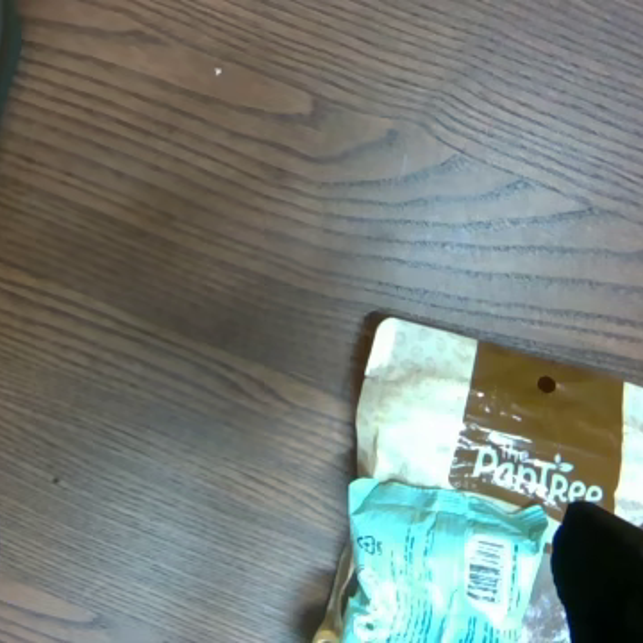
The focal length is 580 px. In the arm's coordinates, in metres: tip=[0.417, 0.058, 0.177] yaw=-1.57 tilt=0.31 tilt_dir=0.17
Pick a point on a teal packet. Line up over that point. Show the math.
Teal packet: pixel (449, 551)
Spot straight below the gripper: (285, 335)
Error right in the image ≈ 0.069 m
Error up in the image ≈ -0.080 m
Image right, in the arm's axes = (cos(yaw), sin(yaw)) = (cos(-1.57), sin(-1.57)) = (0.001, -1.000)
Image up, in the arm's axes = (-sin(yaw), cos(yaw)) = (1.000, 0.001)
Move = error right × image right + error up × image up = 0.069 × (0.001, -1.000) + (-0.080) × (1.000, 0.001) = (-0.080, -0.069) m
Goal = tip + move = (0.417, 0.058) + (-0.080, -0.069) = (0.337, -0.011) m
Length of the move = √((-0.080)² + (-0.069)²) = 0.106 m
Lined up before moving (within 0.02 m)? 0.106 ≥ 0.02, so no
